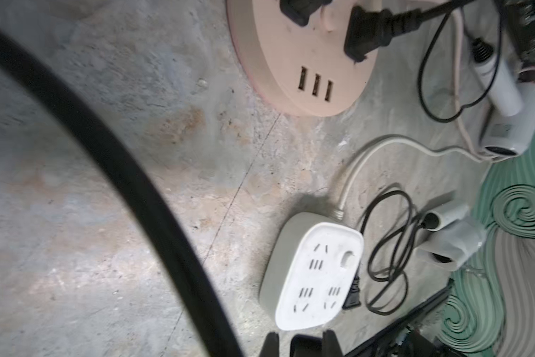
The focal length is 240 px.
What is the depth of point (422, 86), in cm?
29.0
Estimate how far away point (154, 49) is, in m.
0.121
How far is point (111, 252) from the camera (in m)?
0.134
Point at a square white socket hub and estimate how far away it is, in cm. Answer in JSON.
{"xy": [315, 258], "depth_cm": 20.3}
